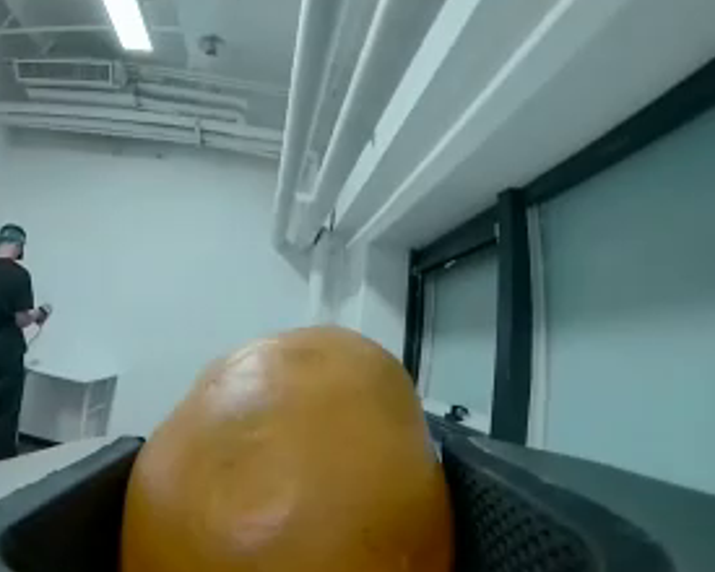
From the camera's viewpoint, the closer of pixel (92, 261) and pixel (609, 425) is pixel (609, 425).
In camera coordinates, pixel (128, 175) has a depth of 2.98 m.
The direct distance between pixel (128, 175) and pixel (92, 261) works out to 0.83 m.
